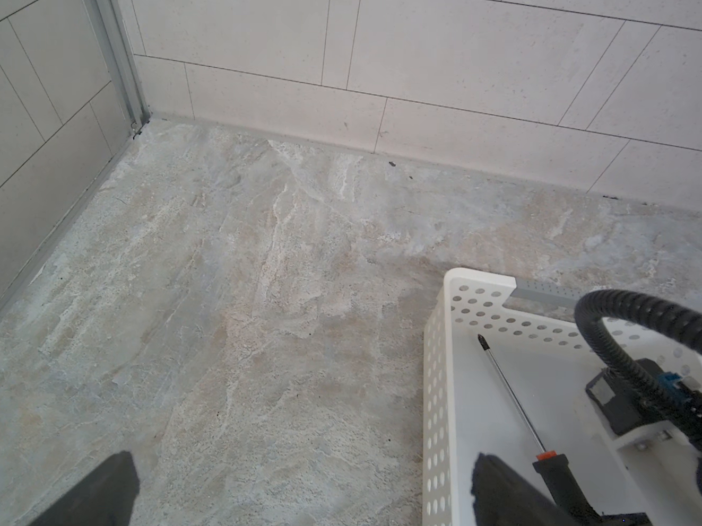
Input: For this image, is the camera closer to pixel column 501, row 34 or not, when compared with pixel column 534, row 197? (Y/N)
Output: Y.
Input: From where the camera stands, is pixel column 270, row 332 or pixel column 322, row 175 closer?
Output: Pixel column 270, row 332.
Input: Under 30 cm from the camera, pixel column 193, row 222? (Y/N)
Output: N.
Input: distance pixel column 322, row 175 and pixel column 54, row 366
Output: About 36.4 cm.
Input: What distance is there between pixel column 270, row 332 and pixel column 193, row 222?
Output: About 17.0 cm.
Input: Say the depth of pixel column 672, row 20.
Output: About 42.6 cm.
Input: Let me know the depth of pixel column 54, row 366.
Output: About 30.2 cm.
